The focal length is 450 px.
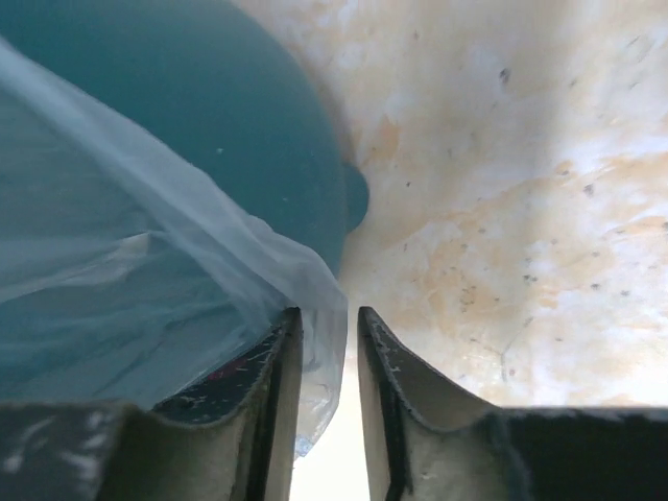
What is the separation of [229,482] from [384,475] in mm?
37

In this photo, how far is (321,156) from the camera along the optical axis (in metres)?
0.182

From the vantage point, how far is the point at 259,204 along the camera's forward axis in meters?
0.157

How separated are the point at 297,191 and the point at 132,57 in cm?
6.8

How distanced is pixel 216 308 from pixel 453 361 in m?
0.113

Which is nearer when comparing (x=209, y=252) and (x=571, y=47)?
(x=209, y=252)

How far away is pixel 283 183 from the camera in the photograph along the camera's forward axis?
0.165m

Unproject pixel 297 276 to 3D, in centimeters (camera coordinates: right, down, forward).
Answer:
(-1.2, 0.9, 15.2)

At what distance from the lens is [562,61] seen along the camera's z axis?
0.171 metres

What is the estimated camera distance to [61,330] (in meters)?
0.143

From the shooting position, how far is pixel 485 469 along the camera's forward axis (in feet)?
0.123

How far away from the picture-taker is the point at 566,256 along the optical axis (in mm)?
176

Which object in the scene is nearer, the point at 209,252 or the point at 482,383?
the point at 209,252

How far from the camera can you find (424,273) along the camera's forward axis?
20.8 centimetres

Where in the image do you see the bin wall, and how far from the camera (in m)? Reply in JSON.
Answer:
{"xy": [212, 115], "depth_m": 0.149}

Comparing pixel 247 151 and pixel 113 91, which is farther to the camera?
pixel 247 151

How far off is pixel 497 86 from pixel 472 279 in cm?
8.1

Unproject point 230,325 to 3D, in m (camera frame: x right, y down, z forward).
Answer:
(-0.035, 0.025, 0.152)
